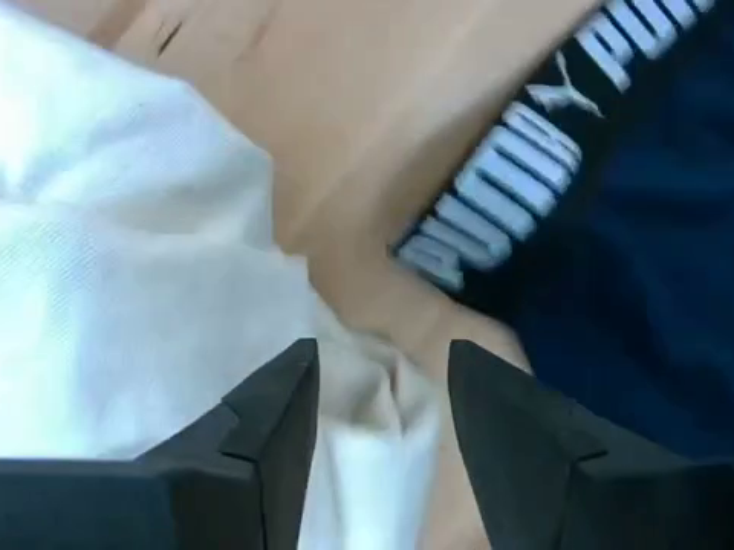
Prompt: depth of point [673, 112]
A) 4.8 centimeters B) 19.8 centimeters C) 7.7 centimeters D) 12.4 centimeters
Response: B

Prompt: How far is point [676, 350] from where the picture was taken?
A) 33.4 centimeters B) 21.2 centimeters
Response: B

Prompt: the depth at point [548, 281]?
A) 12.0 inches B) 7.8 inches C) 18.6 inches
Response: B

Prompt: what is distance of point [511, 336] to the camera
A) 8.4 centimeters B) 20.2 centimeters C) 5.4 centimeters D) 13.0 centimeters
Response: B

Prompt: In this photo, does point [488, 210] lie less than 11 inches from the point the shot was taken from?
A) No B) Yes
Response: B

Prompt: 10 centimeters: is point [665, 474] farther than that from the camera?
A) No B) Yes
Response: A

